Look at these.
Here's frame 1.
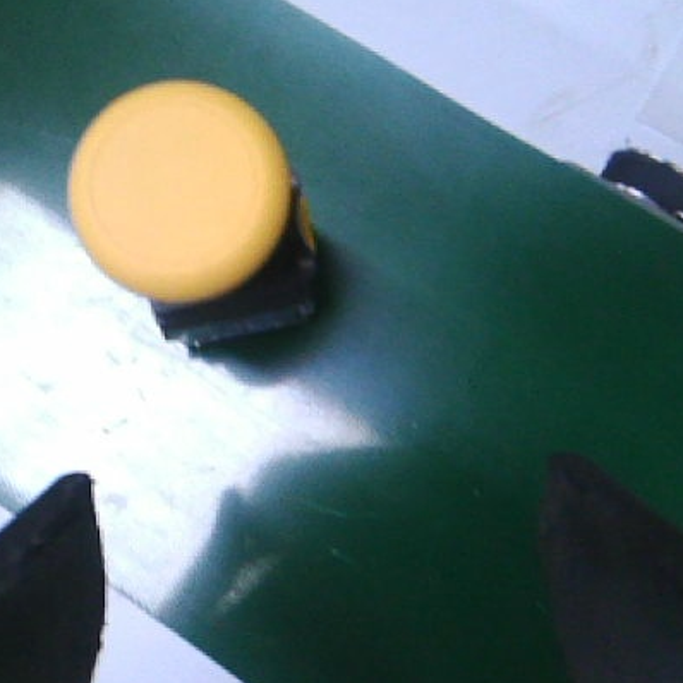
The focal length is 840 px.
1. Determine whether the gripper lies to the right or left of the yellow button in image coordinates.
right
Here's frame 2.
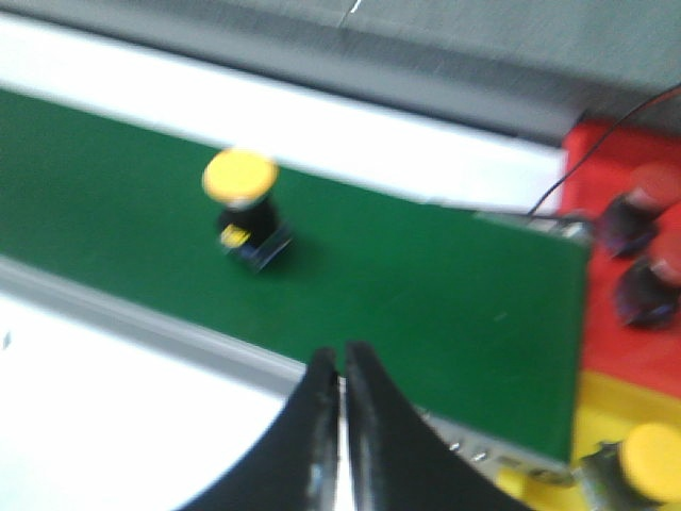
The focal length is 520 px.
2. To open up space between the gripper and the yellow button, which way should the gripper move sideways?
right
